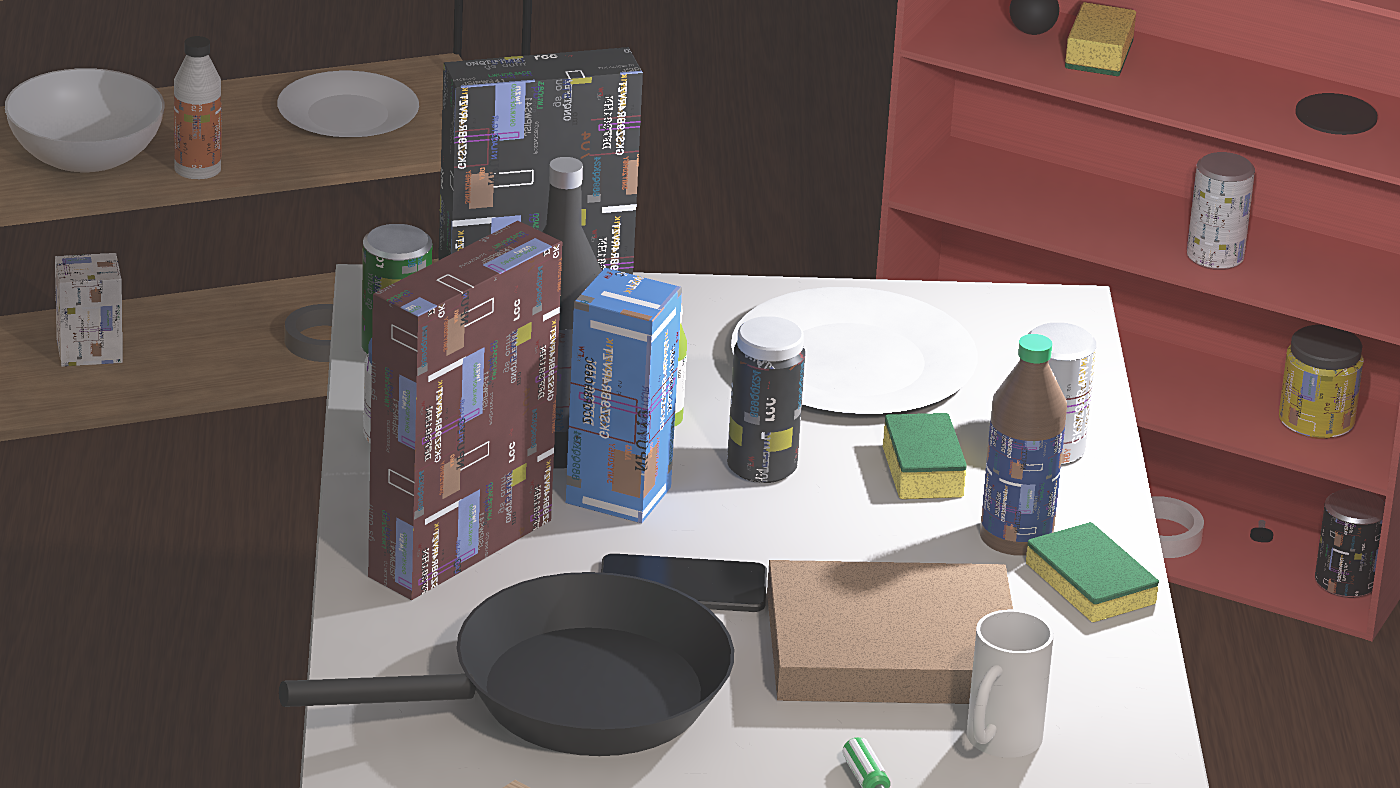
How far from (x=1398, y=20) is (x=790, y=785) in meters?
1.713

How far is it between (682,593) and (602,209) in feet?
1.750

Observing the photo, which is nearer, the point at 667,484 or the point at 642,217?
the point at 667,484

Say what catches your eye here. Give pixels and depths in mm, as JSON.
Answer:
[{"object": "sponge", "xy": [924, 456], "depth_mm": 4538}, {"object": "plate", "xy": [873, 349], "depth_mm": 4762}]

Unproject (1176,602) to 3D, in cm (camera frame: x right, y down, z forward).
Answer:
(55.8, 24.4, 573.6)

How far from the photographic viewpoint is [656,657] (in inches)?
168.95

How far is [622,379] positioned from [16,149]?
1.683 m

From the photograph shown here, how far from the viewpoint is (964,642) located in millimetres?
4279

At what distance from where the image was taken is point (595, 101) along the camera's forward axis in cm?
463.4

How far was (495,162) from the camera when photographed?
4639 mm

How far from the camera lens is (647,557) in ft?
14.499

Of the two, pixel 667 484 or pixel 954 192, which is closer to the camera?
pixel 667 484

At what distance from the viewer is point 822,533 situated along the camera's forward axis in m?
4.483

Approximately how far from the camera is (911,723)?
4.232 m

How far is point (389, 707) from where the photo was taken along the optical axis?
4213 millimetres

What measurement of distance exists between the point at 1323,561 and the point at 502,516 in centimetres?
160.9

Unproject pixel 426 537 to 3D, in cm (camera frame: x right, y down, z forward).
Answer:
(-24.2, 12.7, 433.6)

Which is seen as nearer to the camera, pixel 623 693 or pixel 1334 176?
pixel 623 693
